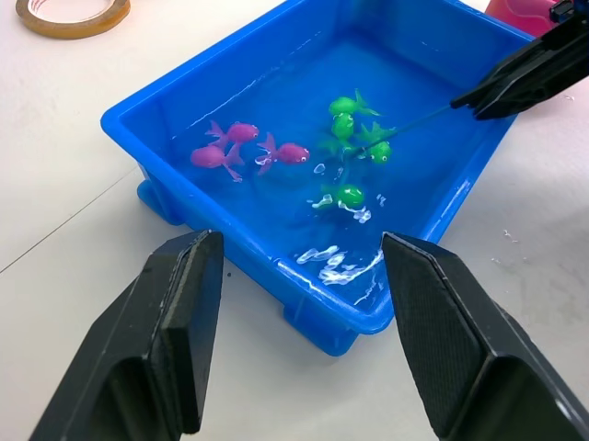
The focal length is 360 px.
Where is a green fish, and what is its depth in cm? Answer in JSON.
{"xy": [342, 128], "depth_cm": 27.9}
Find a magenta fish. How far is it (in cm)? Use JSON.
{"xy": [209, 156], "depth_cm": 25.8}
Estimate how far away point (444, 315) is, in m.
0.065
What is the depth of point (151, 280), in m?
0.066
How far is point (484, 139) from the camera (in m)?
0.226
